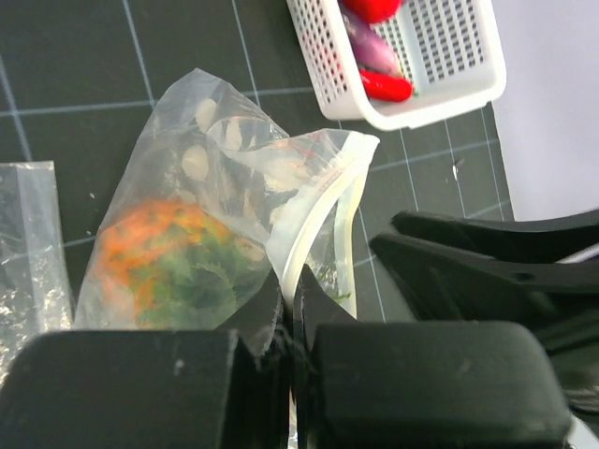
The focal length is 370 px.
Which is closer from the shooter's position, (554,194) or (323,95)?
(323,95)

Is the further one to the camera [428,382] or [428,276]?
[428,276]

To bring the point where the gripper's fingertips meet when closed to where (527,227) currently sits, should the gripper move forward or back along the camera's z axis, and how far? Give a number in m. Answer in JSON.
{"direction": "forward", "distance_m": 0.060}

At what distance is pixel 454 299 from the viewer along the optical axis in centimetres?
19.1

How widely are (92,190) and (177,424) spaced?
324 mm

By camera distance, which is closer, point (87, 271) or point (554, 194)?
point (87, 271)

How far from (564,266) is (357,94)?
22.4cm

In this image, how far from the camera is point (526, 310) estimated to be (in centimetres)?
16.9

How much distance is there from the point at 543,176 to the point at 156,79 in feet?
2.07

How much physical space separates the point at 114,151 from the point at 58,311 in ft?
0.45

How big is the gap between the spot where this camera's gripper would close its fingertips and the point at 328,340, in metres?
0.11

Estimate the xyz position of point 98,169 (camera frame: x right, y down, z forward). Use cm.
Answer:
(-17.0, -4.8, 30.8)

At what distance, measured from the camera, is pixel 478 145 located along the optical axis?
60.2 cm

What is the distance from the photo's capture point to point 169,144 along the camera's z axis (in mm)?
332

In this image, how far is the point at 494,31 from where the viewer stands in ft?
1.48

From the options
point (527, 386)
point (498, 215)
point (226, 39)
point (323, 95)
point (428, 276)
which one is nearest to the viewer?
point (527, 386)

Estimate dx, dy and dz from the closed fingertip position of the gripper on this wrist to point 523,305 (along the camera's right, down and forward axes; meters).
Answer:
(0.107, 0.018, 0.020)

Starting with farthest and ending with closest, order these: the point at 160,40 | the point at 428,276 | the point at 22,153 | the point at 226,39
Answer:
the point at 226,39 → the point at 160,40 → the point at 22,153 → the point at 428,276

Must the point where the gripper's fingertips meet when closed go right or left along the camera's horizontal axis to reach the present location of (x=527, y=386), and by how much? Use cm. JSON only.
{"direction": "right", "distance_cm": 2.3}

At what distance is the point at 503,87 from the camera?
1.498 ft

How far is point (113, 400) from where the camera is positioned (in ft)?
0.10

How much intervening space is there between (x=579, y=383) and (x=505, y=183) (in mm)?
547

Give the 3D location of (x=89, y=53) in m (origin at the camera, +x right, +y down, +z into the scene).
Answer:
(-0.179, -0.147, 0.308)

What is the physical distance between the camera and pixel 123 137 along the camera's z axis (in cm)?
31.9

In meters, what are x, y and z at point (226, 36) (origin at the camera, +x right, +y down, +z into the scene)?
(-0.077, -0.195, 0.375)

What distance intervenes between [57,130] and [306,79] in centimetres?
26.0

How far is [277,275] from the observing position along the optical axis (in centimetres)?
12.3
